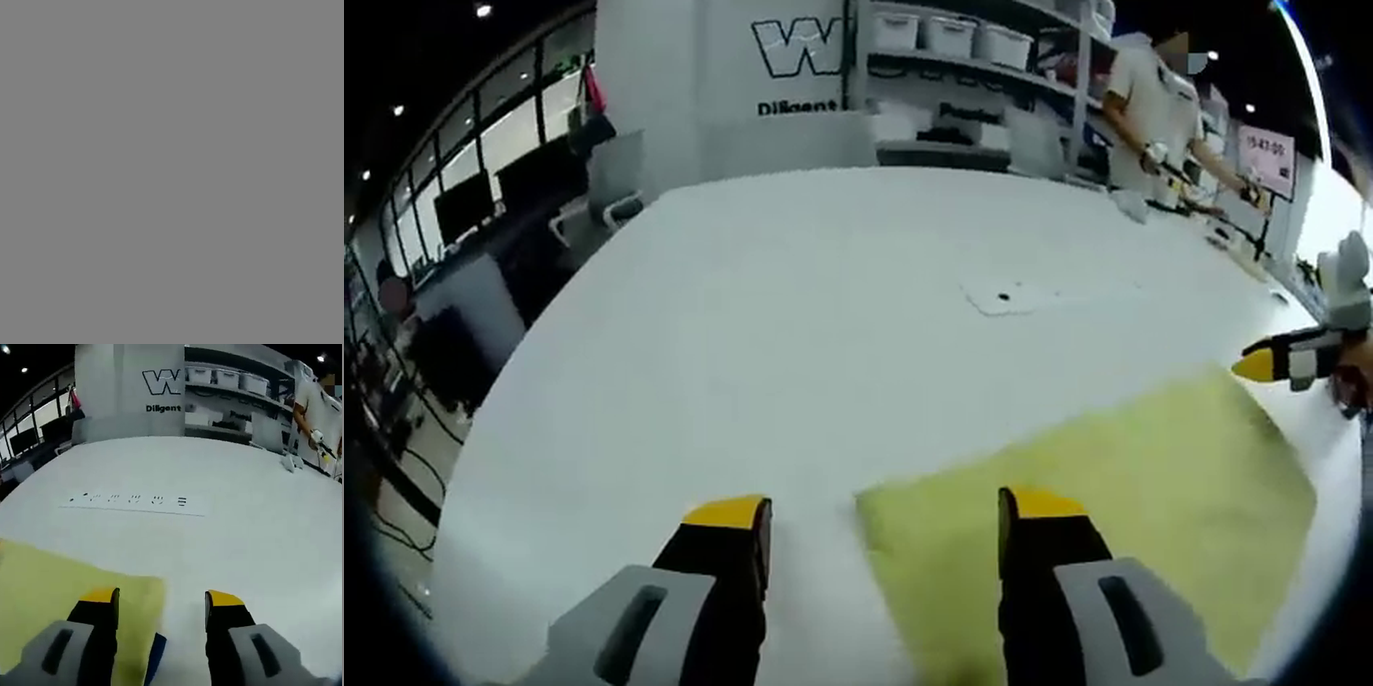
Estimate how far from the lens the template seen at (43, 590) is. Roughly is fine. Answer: 5 in.
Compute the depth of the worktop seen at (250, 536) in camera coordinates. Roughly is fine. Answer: 8 in.
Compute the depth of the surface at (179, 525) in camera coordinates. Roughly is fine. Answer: 9 in.
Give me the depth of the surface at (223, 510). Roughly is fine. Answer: 10 in.
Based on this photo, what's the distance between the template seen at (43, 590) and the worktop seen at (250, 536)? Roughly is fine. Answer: 12 in.
